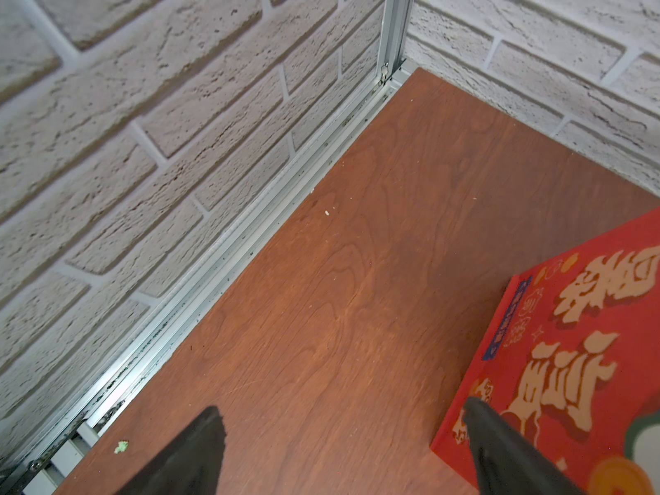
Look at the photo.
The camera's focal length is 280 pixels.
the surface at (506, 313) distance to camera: 29.0 centimeters
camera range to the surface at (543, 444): 14.9 centimeters
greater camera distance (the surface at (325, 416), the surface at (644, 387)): the surface at (325, 416)
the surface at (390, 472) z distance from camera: 26.5 centimeters
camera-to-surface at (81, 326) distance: 29.0 centimeters
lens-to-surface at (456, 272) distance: 33.3 centimeters
